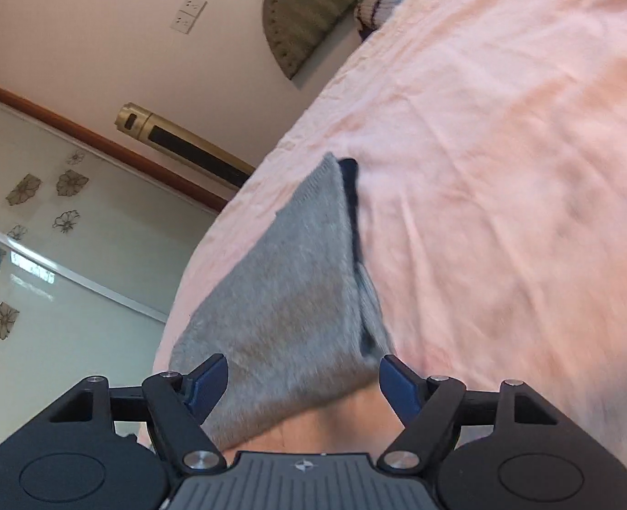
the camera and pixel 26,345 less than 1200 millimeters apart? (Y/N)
Y
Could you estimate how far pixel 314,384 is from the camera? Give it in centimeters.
It's about 20.0 centimeters away.
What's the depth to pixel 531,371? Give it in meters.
0.102 meters or so.
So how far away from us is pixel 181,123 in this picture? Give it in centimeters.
137.6 centimeters or so.
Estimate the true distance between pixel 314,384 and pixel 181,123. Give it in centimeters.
Roughly 147.6 centimeters in a straight line.
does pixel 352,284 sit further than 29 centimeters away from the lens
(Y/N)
N
